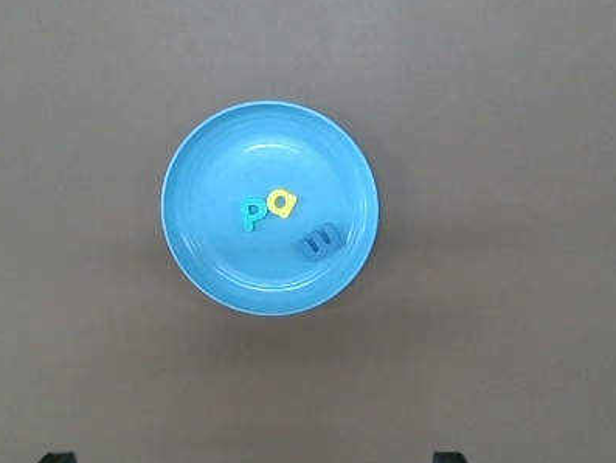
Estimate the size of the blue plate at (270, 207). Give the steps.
Physical size: about 19.6 cm
Edges: (162, 208), (377, 208)
Size in pixels = 377 - 162 = 215 px
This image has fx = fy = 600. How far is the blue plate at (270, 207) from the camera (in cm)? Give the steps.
Distance = focal length * physical size / size in pixels = 600 * 19.6 / 215 = 54.7 cm
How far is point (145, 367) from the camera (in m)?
0.608
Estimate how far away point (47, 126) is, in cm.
56.1
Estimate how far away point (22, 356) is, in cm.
61.0
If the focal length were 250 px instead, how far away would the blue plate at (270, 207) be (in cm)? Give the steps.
Distance = focal length * physical size / size in pixels = 250 * 19.6 / 215 = 22.8 cm
